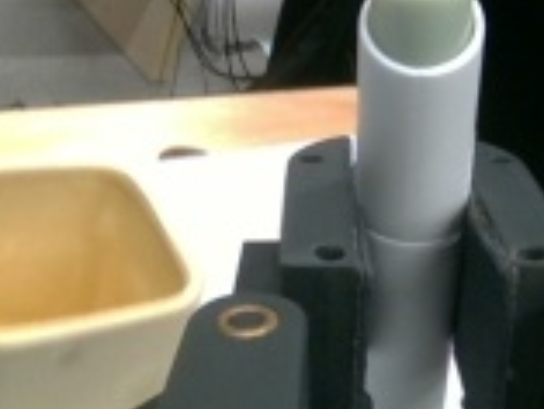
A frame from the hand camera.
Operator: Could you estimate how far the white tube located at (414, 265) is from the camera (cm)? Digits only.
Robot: 9.4
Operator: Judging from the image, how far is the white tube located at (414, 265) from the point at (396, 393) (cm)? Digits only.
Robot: 2.3
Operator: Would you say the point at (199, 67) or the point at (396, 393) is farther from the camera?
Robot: point at (199, 67)
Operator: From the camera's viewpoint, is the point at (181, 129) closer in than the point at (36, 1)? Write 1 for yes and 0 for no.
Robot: 1
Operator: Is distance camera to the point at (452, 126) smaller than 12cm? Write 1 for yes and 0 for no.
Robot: 1
